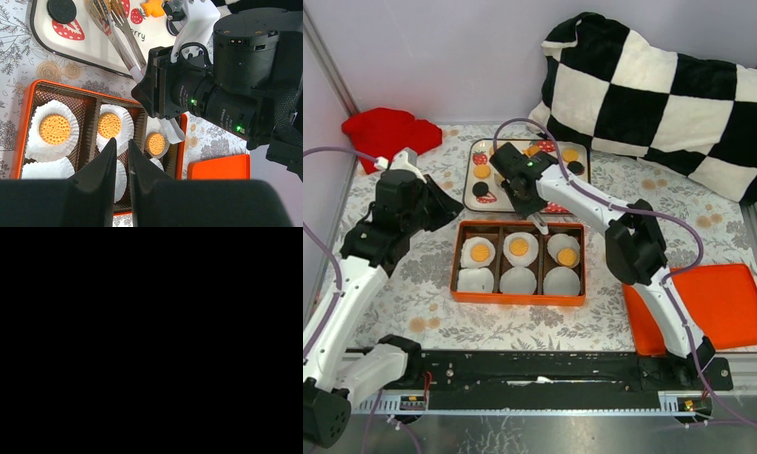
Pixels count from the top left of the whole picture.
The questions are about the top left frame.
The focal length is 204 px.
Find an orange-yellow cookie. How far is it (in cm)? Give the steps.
Pixel: (54, 129)
Edge pixels: (39, 129), (70, 129)
Span in the image = 70 − 39 = 31 px
Actual span ≈ 4.9 cm
Distance = focal length × actual span ÷ span in the image = 204 × 4.9 ÷ 31 = 32.2 cm
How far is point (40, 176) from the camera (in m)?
0.31
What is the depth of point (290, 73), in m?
0.15
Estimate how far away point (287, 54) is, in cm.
14.7
